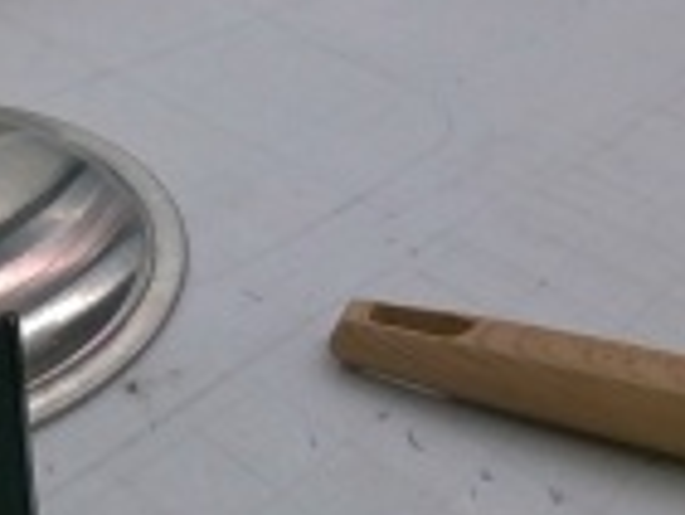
Which object has the greater depth, the surface at (318, 153) or the surface at (575, 357)?
The surface at (318, 153).
The surface at (60, 51) is how far from the camera?
343 mm.
Distance of the surface at (522, 196) from the lens?
298 mm.
Does the surface at (580, 512) appear closer to the camera than the surface at (376, 225) in this picture?
Yes.
